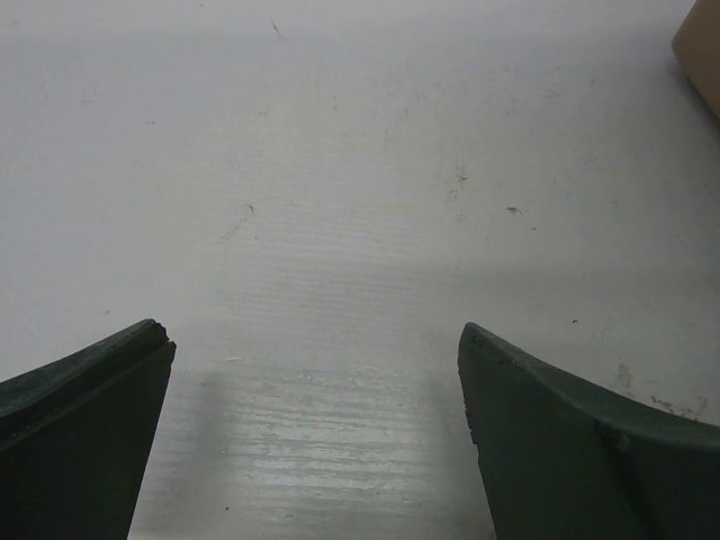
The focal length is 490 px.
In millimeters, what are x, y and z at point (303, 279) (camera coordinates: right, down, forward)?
(-23, 4, 196)

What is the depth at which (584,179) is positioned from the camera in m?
0.223

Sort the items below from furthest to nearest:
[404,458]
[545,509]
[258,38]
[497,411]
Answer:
1. [258,38]
2. [404,458]
3. [497,411]
4. [545,509]

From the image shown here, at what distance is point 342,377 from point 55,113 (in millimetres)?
193

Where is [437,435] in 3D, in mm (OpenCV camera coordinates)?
(27, 58, 171)

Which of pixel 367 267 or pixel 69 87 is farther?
pixel 69 87

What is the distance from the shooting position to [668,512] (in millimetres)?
64

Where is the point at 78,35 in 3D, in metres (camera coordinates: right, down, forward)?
(-0.155, -0.129, 0.256)

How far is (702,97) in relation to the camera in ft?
0.812

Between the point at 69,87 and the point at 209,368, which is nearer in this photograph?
the point at 209,368

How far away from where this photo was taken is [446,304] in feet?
0.635

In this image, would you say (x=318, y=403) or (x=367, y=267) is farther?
(x=367, y=267)

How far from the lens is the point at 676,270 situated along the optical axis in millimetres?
204

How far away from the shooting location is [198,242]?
202mm

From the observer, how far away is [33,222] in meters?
0.202

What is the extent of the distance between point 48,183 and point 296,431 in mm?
159

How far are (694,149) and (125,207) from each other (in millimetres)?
259

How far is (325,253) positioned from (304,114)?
0.078 m

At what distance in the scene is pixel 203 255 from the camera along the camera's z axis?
199mm

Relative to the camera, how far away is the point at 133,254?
19.7 centimetres

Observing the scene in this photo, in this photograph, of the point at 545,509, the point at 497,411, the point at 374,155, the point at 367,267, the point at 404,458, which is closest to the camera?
the point at 545,509

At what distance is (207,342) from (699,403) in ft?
0.590

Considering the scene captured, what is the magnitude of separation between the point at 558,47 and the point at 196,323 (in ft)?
0.753
